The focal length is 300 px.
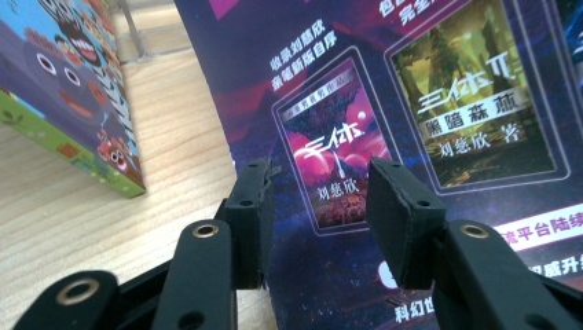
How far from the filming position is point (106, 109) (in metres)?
0.158

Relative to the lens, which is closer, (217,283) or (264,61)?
(217,283)

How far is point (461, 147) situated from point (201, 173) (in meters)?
0.127

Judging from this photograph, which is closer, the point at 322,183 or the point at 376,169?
the point at 376,169

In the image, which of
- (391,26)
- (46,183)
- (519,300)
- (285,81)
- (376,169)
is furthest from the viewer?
(46,183)

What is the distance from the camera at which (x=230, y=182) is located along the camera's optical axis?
0.165 metres

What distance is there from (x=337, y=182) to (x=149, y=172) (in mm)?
107

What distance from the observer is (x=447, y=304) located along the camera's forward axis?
6.4cm

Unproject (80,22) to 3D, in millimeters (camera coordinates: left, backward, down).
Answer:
(133, -187, -90)

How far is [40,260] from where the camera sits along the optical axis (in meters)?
0.132

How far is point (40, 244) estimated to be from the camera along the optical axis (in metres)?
0.137

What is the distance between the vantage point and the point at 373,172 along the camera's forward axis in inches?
3.60

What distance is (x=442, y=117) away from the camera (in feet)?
0.346

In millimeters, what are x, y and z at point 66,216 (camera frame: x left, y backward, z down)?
(111, -146, 25)

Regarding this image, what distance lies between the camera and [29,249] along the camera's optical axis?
0.135 meters

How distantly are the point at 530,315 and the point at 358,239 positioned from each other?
56 mm

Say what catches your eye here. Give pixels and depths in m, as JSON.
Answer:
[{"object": "magazine cover", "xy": [413, 124], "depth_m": 0.111}, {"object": "picture book", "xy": [68, 88], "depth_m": 0.132}, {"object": "table", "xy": [158, 165], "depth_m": 0.169}]

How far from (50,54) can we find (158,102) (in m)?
0.075
